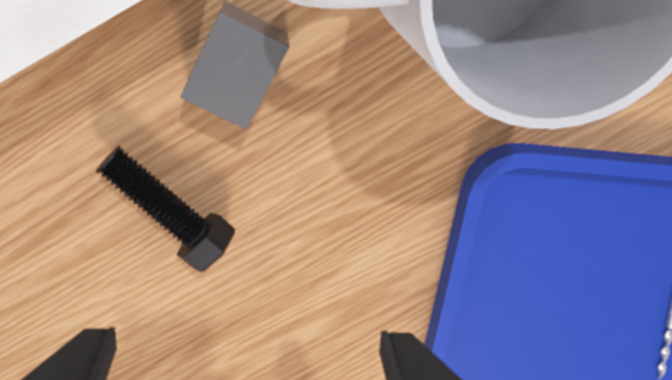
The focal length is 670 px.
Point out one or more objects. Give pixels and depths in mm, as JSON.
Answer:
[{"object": "bolt", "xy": [169, 210], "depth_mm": 284}, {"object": "tray", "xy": [600, 297], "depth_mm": 341}, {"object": "block", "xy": [236, 65], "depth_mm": 251}]

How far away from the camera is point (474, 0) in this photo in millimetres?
274

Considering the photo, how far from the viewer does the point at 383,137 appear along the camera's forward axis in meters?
0.299

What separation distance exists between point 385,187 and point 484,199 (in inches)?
1.80

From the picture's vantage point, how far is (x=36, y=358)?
0.330m

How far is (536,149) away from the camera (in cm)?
30.0

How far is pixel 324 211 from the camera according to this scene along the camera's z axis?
0.311 metres

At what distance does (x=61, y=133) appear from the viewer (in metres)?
0.283

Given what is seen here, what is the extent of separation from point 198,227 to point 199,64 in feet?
0.250

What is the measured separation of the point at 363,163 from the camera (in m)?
0.303

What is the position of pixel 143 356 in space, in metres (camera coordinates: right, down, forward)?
(-0.099, 0.085, 0.335)

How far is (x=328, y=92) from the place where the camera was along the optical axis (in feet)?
0.945

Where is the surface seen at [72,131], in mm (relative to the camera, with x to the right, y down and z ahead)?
(-116, -26, 283)
